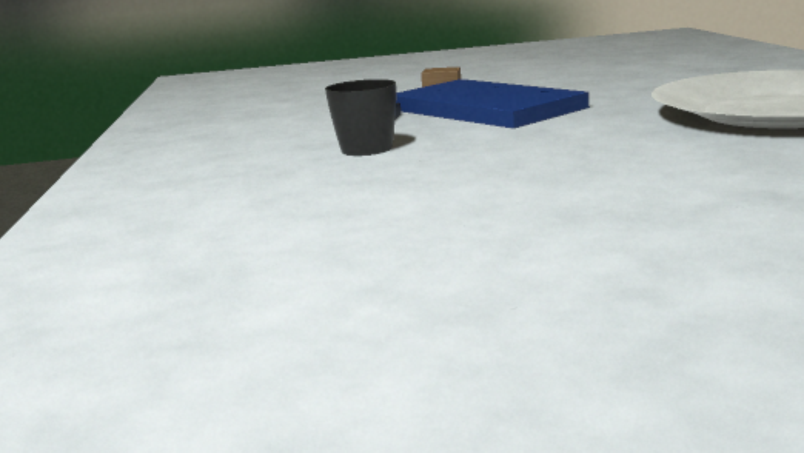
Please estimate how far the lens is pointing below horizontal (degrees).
18 deg
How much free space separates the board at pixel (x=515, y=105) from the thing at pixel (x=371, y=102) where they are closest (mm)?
115 mm
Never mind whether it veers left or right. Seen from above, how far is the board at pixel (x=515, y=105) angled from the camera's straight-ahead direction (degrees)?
38 deg
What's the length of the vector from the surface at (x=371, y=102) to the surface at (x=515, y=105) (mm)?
185 mm
